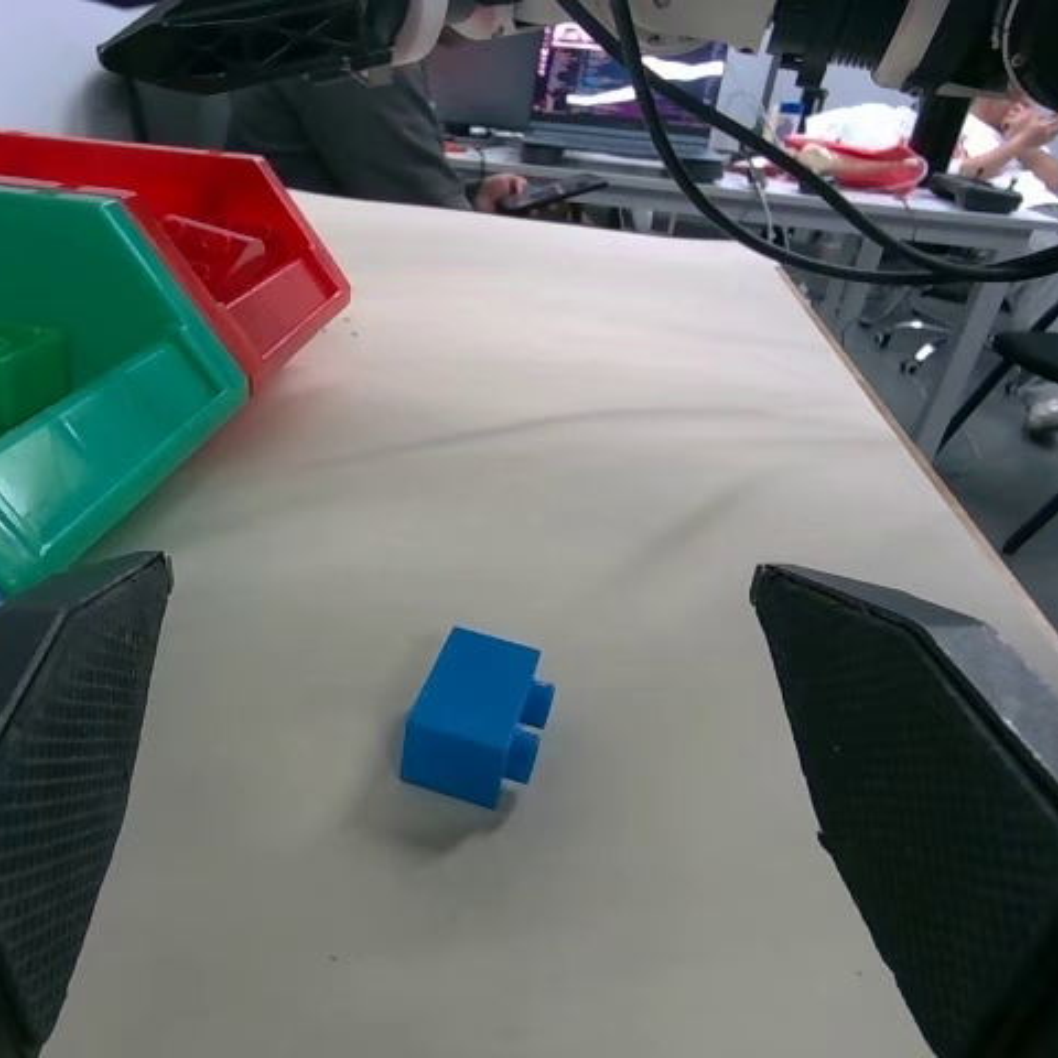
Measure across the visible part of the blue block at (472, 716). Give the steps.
Physical span ~ 2.3 cm
Edge pixels: (416, 699), (536, 736)
Apparent span = sqrt((536 - 416)**2 + (736 - 699)**2) = 126 px
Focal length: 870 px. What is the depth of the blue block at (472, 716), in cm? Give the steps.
Depth = focal length * physical span / apparent span = 870 * 2.3 / 126 = 15.9 cm
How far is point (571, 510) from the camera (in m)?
0.259
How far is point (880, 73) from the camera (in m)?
0.263
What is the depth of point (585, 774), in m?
0.165
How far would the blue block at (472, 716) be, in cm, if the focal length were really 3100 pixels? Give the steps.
Depth = focal length * physical span / apparent span = 3100 * 2.3 / 126 = 56.6 cm
